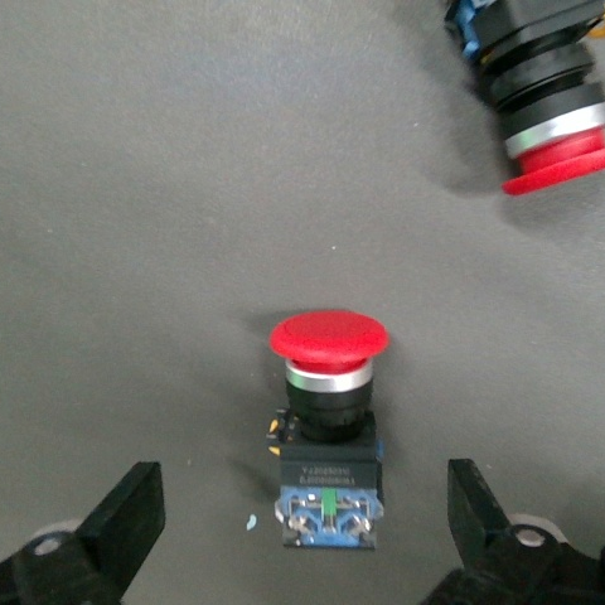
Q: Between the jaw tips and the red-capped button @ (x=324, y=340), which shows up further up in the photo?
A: the red-capped button @ (x=324, y=340)
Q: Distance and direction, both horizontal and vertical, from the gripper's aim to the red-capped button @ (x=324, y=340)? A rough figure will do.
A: 1 cm to the right / 5 cm up
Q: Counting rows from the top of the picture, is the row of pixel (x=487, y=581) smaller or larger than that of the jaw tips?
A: larger
